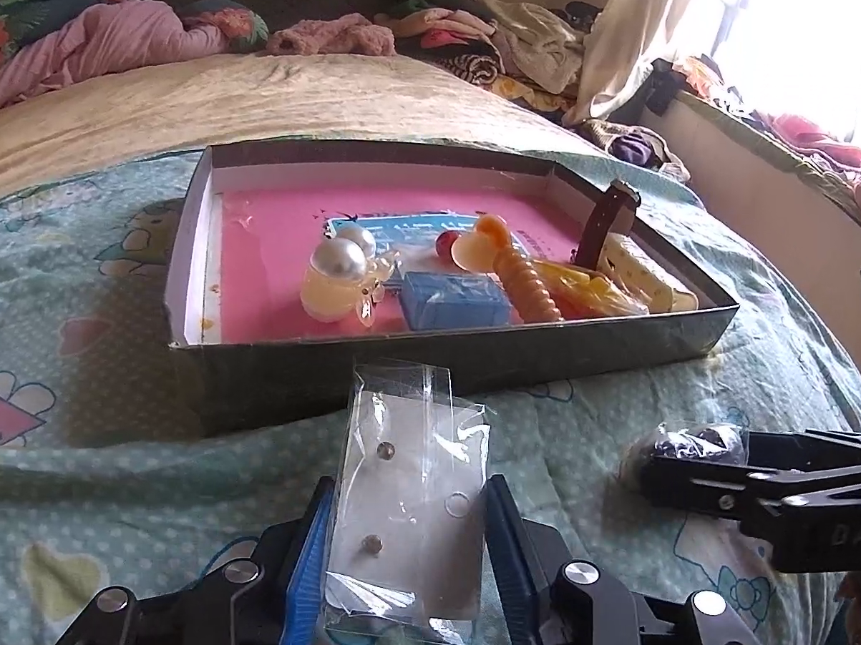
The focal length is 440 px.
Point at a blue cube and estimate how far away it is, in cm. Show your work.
Position in the image: (435, 300)
Edges: (400, 301), (508, 301)
Size in the image = 508 - 400 = 108 px
Real size ≈ 4.5 cm
Distance = focal length · real size / size in the image = 440 · 4.5 / 108 = 18.3 cm
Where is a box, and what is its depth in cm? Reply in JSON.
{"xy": [260, 207], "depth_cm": 26.5}
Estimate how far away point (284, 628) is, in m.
0.063
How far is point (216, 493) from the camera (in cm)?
12.3
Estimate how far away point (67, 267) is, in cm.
18.8
